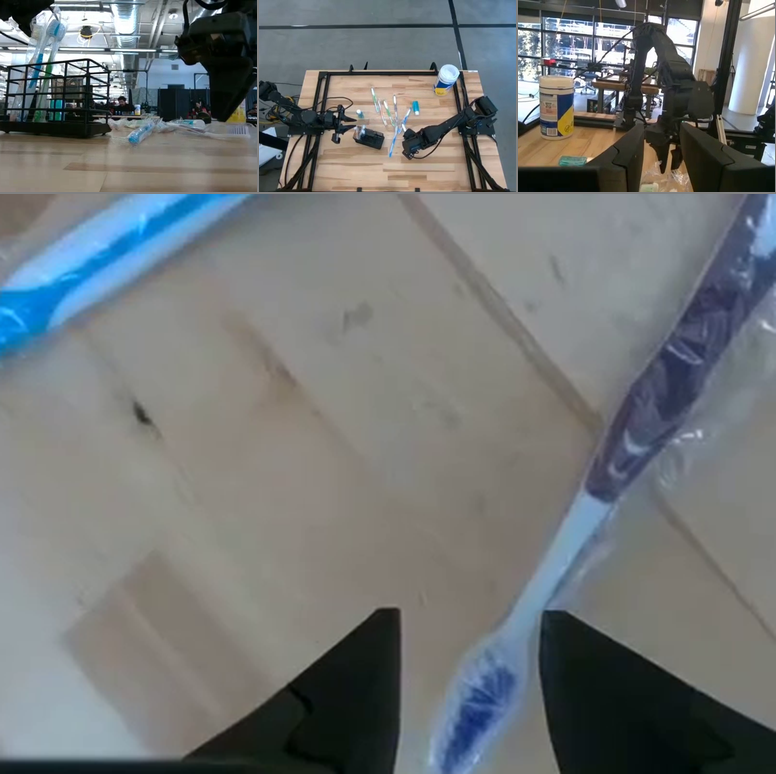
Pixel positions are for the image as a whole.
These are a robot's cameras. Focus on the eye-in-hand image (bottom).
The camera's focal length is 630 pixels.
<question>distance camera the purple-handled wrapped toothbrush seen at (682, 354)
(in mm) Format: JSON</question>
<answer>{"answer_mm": 119}</answer>
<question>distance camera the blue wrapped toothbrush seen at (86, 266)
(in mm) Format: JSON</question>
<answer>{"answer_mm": 135}</answer>
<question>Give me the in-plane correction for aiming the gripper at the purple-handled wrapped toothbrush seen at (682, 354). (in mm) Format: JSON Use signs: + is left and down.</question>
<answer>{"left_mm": -41, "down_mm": -45}</answer>
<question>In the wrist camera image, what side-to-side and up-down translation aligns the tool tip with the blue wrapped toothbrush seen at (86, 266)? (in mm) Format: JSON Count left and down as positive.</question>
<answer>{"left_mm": 81, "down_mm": -61}</answer>
